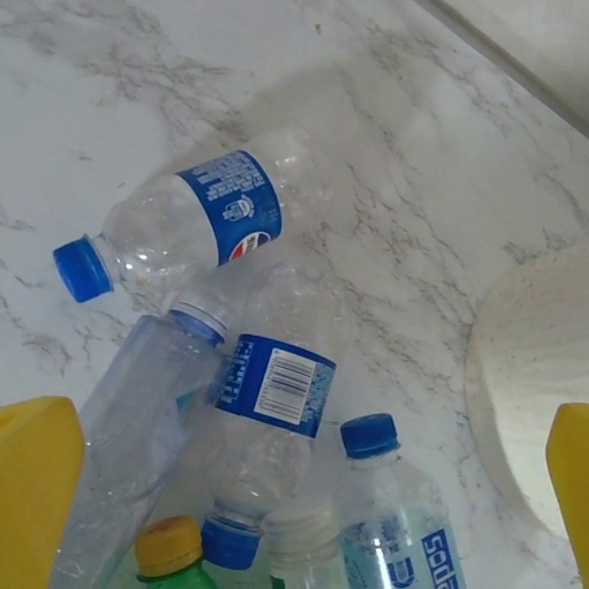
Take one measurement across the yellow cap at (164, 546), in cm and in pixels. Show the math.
True span ≈ 2.9 cm
Edges: (134, 554), (200, 538)
Span in pixels = √((200 − 134)² + (554 − 538)²) = 68 px
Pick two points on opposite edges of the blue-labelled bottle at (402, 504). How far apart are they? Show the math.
True span ≈ 5.9 cm
Edges: (341, 519), (440, 496)
Span in pixels = √((440 − 341)² + (519 − 496)²) = 102 px
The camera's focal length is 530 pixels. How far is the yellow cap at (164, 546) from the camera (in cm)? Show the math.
Distance = focal length × true span / span in pixels = 530 × 2.9 / 68 = 22.6 cm
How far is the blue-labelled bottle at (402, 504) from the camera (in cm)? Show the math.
Distance = focal length × true span / span in pixels = 530 × 5.9 / 102 = 30.7 cm
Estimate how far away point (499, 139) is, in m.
0.466
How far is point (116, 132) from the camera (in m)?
0.315
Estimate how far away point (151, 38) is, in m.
0.339
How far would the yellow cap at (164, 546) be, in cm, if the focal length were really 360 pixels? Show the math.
Distance = focal length × true span / span in pixels = 360 × 2.9 / 68 = 15.4 cm
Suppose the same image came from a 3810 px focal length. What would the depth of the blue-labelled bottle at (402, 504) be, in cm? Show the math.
Distance = focal length × true span / span in pixels = 3810 × 5.9 / 102 = 220.4 cm
